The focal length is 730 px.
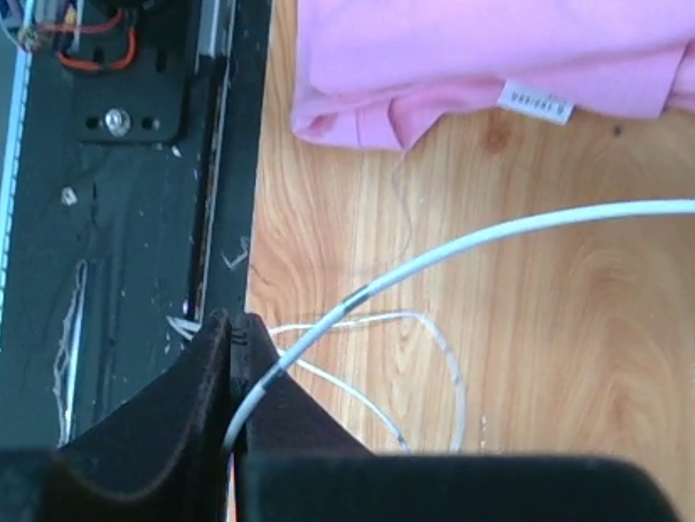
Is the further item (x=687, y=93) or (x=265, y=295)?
(x=265, y=295)

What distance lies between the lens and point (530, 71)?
0.316m

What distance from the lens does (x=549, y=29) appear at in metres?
0.305

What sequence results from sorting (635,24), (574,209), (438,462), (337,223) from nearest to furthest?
(438,462) → (635,24) → (574,209) → (337,223)

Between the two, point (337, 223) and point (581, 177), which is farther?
point (337, 223)

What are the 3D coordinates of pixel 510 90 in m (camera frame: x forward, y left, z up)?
(0.326, -0.071, 0.076)

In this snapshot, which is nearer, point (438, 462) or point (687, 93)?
point (438, 462)

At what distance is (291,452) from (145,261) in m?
0.316

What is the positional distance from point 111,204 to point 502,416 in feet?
0.737

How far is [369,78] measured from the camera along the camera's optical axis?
1.074 ft

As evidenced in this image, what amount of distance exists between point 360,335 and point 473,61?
0.133 metres

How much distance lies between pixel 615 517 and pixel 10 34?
45.1cm

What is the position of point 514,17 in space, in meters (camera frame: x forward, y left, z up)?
(0.308, -0.069, 0.102)

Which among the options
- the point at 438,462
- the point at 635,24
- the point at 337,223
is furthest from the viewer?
the point at 337,223

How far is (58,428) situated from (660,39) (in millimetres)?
344

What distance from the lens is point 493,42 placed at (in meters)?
0.312

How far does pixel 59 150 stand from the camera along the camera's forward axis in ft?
1.284

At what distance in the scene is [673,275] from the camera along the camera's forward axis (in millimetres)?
312

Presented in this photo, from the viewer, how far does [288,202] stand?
358 mm

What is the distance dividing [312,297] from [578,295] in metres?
0.119

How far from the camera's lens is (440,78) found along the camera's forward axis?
323mm

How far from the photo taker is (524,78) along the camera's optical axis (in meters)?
0.320

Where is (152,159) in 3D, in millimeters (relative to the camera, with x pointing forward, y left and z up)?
(378, 105, 55)
